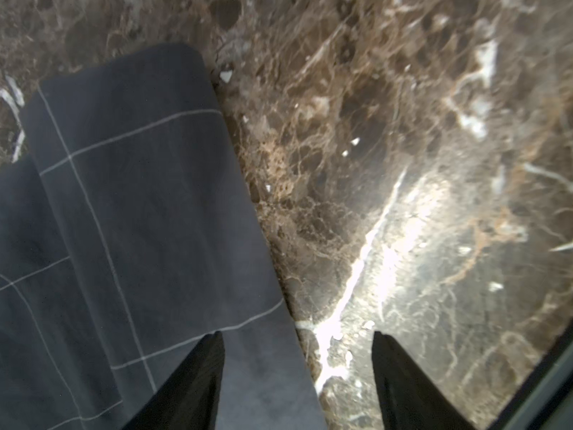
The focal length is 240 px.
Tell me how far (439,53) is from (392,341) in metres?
0.132

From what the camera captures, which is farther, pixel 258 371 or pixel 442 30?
pixel 258 371

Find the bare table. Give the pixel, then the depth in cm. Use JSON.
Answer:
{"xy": [409, 168], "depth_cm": 12.8}

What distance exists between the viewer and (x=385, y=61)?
0.401 ft

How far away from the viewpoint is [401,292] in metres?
0.139

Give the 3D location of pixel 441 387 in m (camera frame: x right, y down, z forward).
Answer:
(0.096, 0.099, 0.144)

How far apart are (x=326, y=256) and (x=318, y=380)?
7.8cm

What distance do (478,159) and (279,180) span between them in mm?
109

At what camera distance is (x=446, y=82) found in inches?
4.70

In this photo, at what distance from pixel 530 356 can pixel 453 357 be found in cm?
4.3

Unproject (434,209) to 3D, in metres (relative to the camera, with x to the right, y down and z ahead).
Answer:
(0.083, -0.003, 0.129)

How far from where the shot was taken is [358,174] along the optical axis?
0.133 metres

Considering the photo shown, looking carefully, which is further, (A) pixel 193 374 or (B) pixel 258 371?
(B) pixel 258 371

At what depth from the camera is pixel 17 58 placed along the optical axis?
153mm

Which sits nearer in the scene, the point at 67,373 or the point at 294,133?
the point at 294,133

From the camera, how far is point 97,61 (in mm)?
146

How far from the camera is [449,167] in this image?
0.410 ft

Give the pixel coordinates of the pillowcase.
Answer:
[129,193]

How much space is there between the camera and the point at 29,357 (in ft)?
0.588
